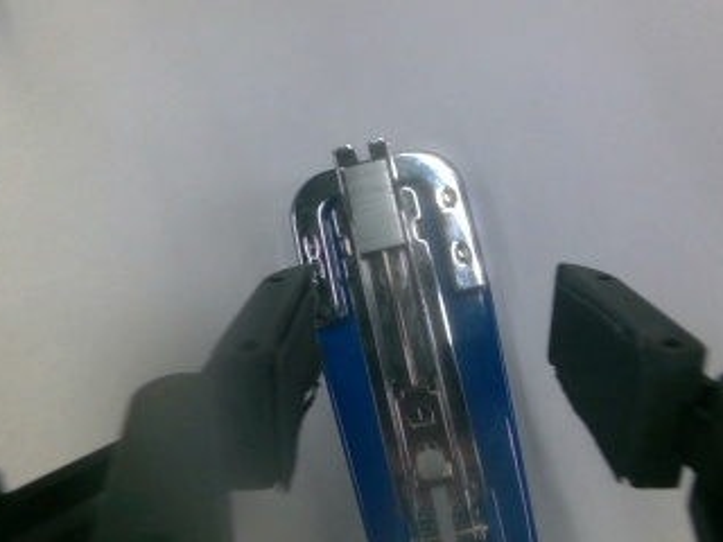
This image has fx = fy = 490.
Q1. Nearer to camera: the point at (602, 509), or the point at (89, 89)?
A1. The point at (602, 509), by the look of it.

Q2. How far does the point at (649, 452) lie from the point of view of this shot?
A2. It's roughly 6.9 centimetres from the lens.

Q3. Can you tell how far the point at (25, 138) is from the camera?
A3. 18.6 centimetres, roughly.

